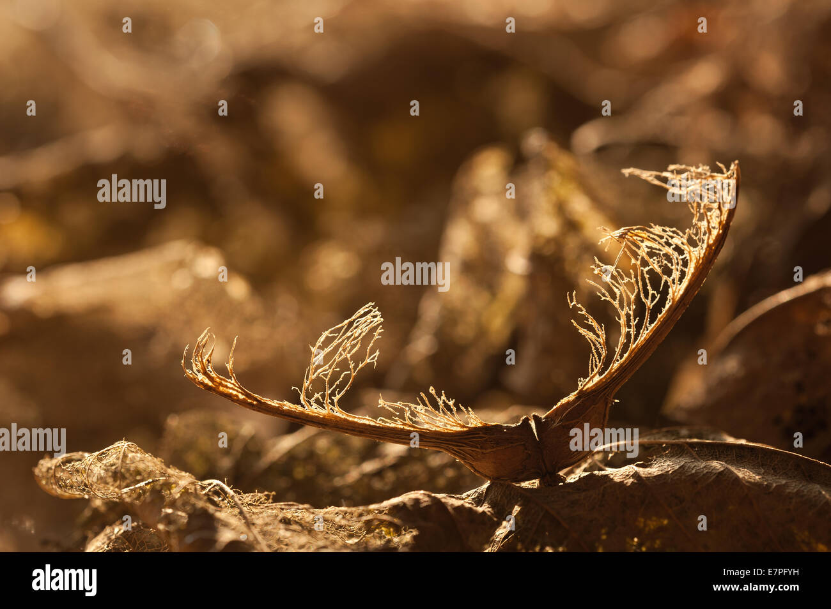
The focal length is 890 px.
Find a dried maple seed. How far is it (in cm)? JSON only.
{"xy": [535, 435], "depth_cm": 8.5}
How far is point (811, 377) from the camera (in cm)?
10.6
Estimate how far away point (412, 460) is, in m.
0.105
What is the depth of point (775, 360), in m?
0.109
